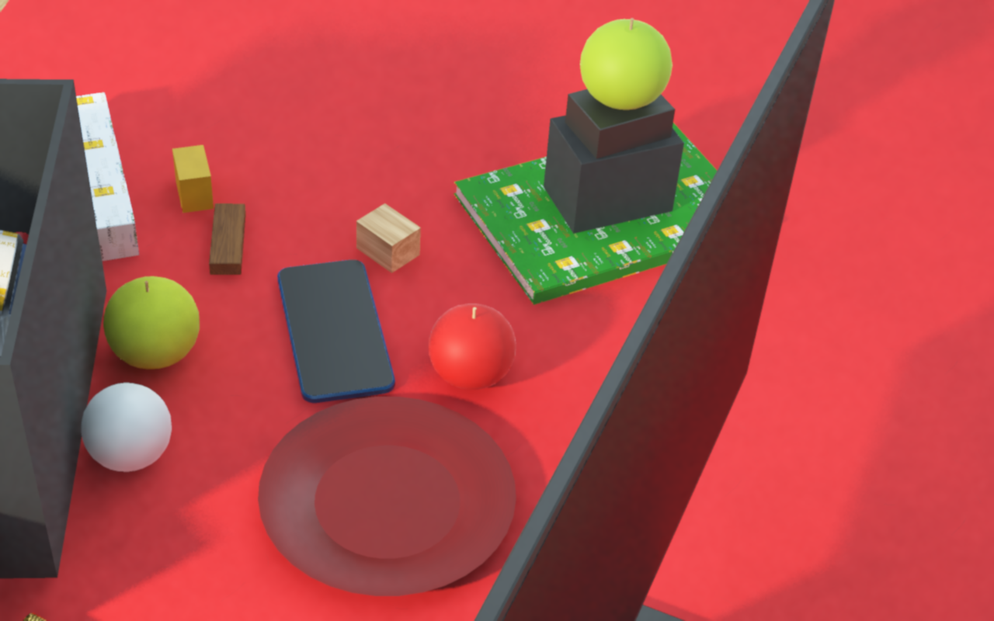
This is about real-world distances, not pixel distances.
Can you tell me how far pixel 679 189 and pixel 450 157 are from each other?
21.8cm

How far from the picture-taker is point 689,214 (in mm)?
1461

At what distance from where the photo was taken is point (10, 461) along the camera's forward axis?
41.91 inches

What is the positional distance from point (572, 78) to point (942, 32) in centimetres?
41.6

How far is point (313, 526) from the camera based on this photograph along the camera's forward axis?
119.2 centimetres

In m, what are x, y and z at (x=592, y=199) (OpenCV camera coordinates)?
(0.083, -0.097, 1.411)

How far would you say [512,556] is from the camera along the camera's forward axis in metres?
0.638

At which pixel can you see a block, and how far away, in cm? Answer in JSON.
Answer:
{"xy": [388, 237], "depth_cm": 139.0}

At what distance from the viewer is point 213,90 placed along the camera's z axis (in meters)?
1.580

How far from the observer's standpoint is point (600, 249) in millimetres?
1420

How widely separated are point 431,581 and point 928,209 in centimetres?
64.3

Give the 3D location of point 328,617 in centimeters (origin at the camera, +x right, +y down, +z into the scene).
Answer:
(-12.0, 21.8, 114.3)

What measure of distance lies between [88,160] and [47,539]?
1.409ft

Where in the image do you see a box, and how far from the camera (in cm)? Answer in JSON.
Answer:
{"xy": [616, 123], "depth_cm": 136.7}

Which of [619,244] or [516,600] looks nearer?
[516,600]

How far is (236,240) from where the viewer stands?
140.3 centimetres

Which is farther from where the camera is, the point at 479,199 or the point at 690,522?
the point at 479,199

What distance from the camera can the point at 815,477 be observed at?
126.2 centimetres

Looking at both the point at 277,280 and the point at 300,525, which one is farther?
the point at 277,280
